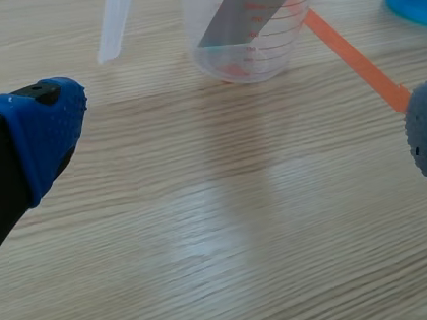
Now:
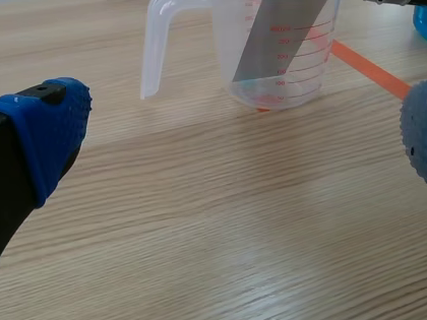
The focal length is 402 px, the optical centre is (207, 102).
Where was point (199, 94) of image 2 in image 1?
[162, 59]
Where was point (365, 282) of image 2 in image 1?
[315, 277]
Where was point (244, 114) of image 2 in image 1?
[208, 85]
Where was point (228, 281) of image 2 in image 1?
[185, 274]
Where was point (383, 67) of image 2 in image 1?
[350, 41]
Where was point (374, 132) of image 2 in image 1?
[336, 115]
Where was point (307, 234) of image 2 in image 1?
[264, 224]
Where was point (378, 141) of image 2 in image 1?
[339, 125]
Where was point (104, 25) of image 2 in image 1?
out of view
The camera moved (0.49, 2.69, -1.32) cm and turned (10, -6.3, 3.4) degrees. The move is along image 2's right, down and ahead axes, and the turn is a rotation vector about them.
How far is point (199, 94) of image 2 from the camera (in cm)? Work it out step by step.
Same point in image 1: (162, 59)
Lens distortion: small
Without the rotation = (162, 59) rotated by (-10, 6.3, -3.4) degrees = (206, 131)
Shift in y = 131 - 94 = 37 px
Pixels from centre = 131 - 102 = 29 px
Depth = (focal length * move down - pixels from centre * move ahead) / shift = (402 * 2.69 - 29 * (-1.32)) / 37 = (1081.38 - (-38.28)) / 37 = 1119.66 / 37 = 30.3 cm
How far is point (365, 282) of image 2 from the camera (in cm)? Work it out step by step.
Same point in image 1: (315, 277)
Lens distortion: small
Without the rotation = (315, 277) rotated by (-10, 6.3, -3.4) degrees = (392, 369)
Shift in y = 369 - 282 = 87 px
Pixels from centre = 369 - 102 = 267 px
Depth = (focal length * move down - pixels from centre * move ahead) / shift = (402 * 2.69 - 267 * (-1.32)) / 87 = (1081.38 - (-352.44)) / 87 = 1433.82 / 87 = 16.5 cm
